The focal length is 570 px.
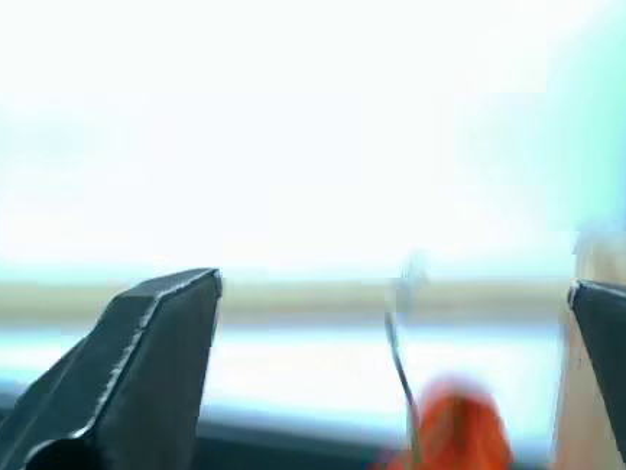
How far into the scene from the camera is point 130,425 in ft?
0.210

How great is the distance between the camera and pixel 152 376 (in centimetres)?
7.0

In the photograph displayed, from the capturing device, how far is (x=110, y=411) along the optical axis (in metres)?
0.061

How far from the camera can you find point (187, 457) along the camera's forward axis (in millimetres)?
81

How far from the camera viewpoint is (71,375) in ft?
0.218

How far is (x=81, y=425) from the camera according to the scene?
0.194 feet

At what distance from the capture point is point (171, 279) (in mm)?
93

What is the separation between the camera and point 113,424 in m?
0.061

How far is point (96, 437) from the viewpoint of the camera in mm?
59
